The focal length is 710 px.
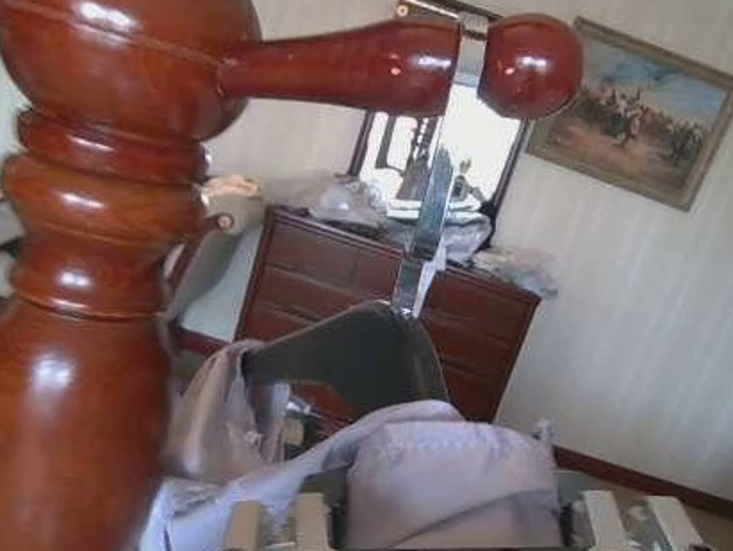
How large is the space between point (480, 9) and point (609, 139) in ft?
2.656

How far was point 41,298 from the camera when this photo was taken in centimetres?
25.5

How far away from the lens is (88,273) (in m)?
0.254

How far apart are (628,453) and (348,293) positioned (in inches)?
68.57

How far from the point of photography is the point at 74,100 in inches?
9.23

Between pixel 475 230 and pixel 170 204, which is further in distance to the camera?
pixel 475 230

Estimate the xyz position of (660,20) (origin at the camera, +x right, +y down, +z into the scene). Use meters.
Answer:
(1.286, -1.114, 3.075)

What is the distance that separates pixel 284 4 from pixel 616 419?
99.17 inches

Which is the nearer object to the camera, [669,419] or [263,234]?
[263,234]

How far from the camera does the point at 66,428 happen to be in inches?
10.05

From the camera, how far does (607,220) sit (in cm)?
325.8

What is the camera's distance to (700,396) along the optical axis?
133.37 inches

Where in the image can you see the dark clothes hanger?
(352,361)

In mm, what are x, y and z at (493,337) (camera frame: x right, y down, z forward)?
(530, 262, 2913)

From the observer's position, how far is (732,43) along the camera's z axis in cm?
306.7

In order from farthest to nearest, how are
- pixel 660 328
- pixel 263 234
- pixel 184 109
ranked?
1. pixel 660 328
2. pixel 263 234
3. pixel 184 109

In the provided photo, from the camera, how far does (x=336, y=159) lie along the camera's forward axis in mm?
3303

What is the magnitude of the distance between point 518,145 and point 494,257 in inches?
23.16
